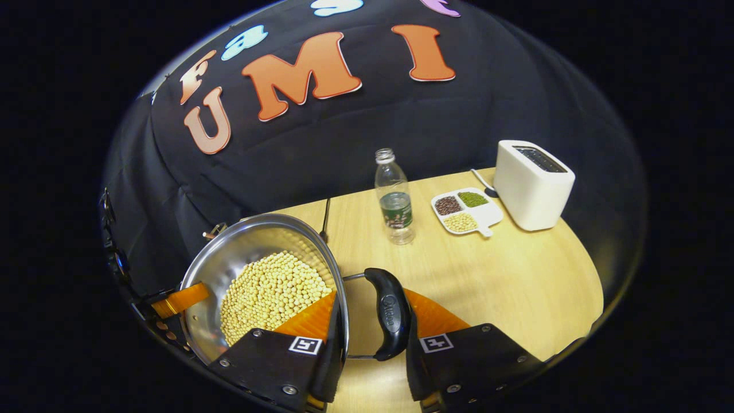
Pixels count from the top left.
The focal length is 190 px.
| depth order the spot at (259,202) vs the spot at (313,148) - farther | The spot at (259,202). |
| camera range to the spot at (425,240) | 15.1 inches. |
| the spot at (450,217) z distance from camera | 15.6 inches. |
